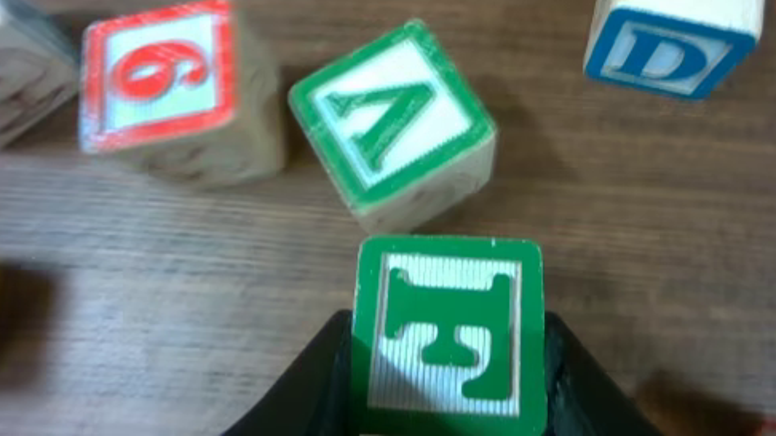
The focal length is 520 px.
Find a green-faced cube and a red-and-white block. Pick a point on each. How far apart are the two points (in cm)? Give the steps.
Green-faced cube: at (449, 289), depth ≈ 8.3 cm
Red-and-white block: at (179, 110), depth ≈ 10.1 cm
Difference in the image plane ≈ 6.1 cm
Depth difference = 10.1 − 8.3 = 1.8 cm
Total distance = √(difference in the image plane² + depth difference²) = √(6.1² + 1.8²) = 6.4 cm
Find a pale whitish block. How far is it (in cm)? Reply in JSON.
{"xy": [676, 27], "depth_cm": 10.6}
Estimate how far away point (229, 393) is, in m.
0.11
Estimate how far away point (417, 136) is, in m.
0.10
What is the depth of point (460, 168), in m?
0.10
